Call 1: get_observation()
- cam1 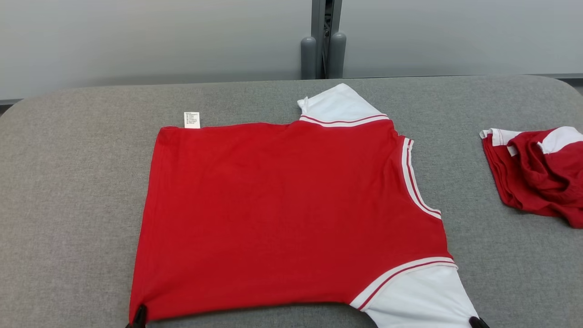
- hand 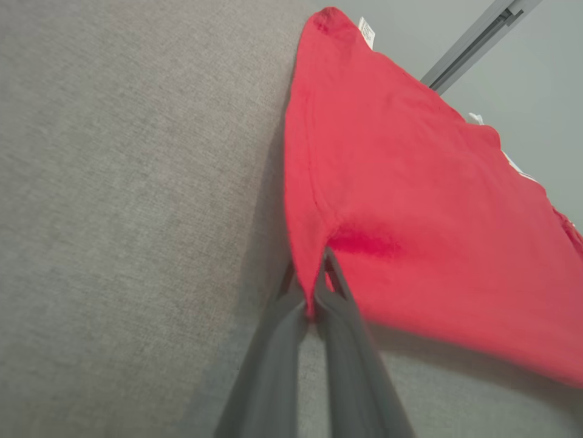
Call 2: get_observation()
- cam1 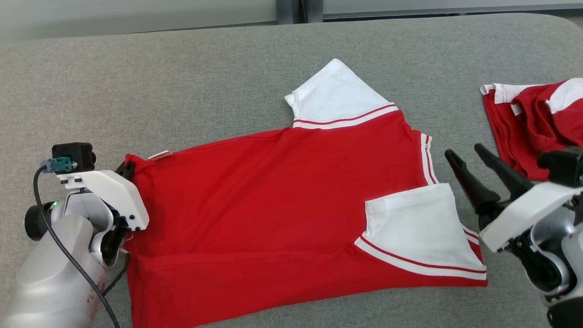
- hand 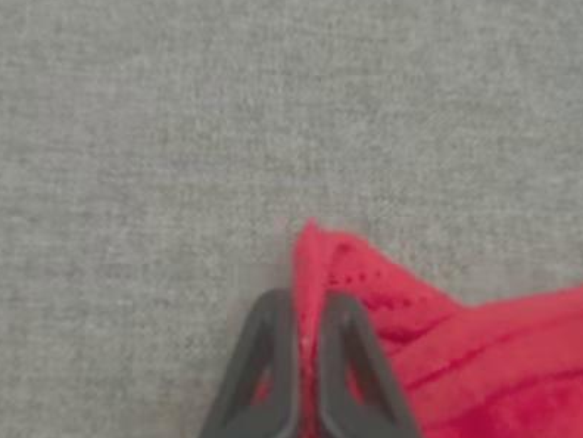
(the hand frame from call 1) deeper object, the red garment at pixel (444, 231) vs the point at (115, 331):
red garment at pixel (444, 231)
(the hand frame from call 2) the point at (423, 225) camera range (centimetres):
11.2
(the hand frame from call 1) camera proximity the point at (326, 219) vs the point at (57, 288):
point at (57, 288)
